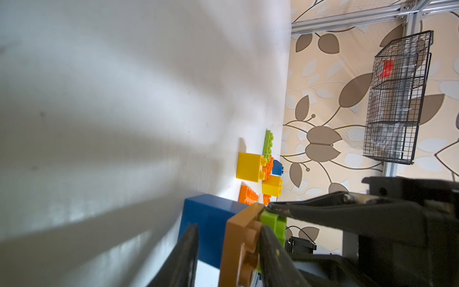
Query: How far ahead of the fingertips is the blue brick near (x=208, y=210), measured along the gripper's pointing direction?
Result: Close to 12 mm.
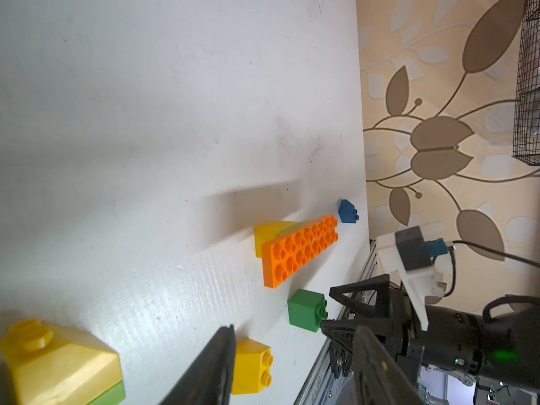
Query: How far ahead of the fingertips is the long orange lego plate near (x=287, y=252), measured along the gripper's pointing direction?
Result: Close to 90 mm.
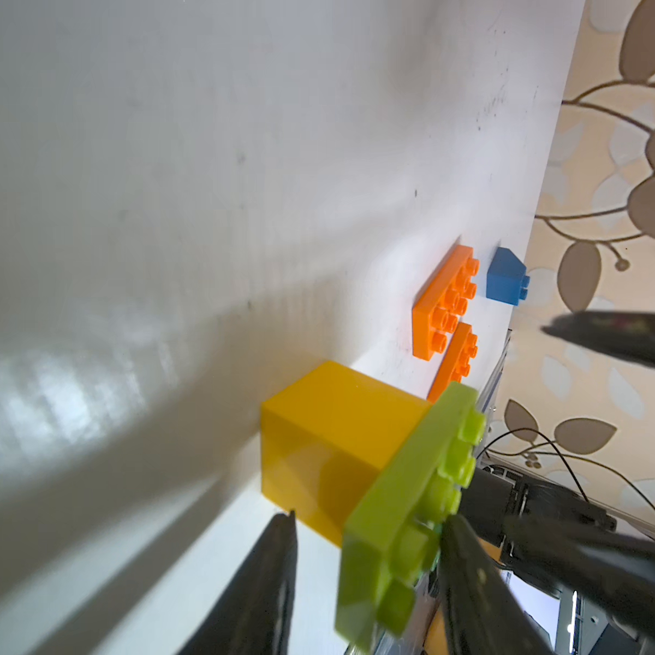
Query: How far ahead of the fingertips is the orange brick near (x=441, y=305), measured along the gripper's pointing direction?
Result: Close to 110 mm.
